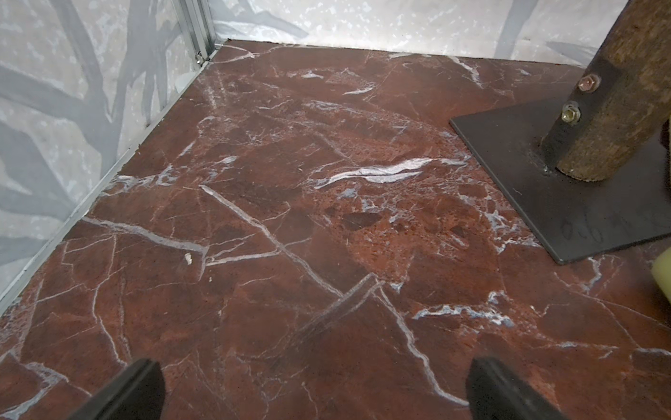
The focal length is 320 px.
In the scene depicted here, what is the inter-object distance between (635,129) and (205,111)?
0.334 m

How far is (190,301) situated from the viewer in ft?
0.641

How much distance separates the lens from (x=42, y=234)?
0.268 m

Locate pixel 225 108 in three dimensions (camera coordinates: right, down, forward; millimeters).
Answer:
(-110, -95, 309)

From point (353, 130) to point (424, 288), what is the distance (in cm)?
14.8

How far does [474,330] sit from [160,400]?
6.32 inches

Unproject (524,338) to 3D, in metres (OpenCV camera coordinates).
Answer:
(0.103, 0.066, 0.188)

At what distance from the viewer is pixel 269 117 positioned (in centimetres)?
30.2

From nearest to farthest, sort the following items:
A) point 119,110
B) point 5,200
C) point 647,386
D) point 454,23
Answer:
point 647,386, point 5,200, point 119,110, point 454,23

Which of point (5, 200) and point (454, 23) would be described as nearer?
point (5, 200)

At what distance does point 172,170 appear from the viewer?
26.0cm

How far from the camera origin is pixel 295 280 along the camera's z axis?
0.205m

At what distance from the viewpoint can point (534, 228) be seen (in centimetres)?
22.8

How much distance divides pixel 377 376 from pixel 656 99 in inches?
8.57

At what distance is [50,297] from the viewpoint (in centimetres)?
19.5

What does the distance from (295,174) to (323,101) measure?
97 mm

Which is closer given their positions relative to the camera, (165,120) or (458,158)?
(458,158)

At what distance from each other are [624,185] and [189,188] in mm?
328

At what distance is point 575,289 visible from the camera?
20.5 centimetres

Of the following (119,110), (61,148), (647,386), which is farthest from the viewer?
(119,110)

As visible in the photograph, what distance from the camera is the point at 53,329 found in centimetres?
18.3

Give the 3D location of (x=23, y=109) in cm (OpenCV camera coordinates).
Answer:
(-25.1, -7.6, 23.7)

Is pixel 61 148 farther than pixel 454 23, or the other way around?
pixel 454 23
